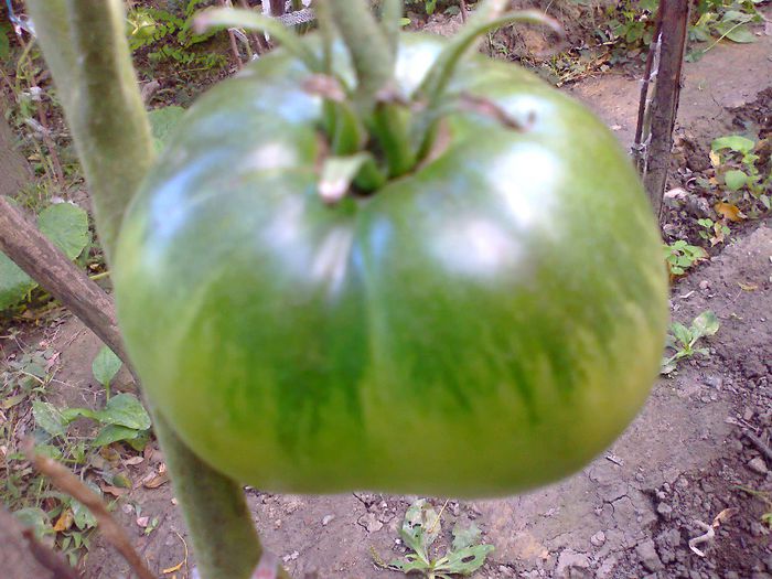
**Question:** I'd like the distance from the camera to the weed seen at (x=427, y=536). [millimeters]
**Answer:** about 1172 millimeters

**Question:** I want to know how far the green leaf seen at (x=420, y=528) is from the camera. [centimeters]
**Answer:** about 117.9 centimeters

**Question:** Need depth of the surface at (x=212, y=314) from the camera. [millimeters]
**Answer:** about 598 millimeters

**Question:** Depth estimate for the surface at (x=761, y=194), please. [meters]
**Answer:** about 1.502 meters

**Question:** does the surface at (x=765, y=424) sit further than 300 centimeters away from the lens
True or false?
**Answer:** false

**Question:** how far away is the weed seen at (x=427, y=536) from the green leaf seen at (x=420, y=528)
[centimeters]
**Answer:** about 1.2 centimeters

